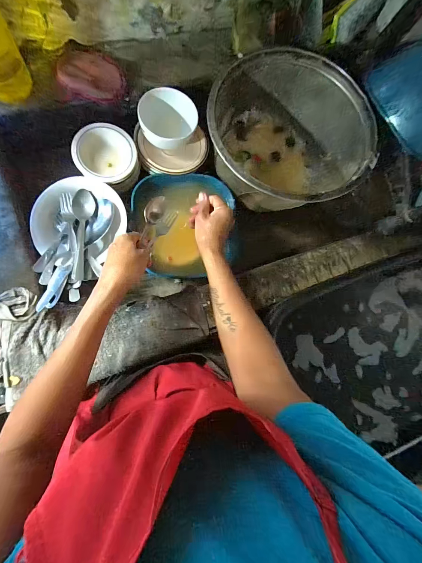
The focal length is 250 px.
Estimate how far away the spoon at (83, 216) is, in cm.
45.9
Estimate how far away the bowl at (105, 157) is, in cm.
49.7
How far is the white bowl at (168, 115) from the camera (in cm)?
49.5
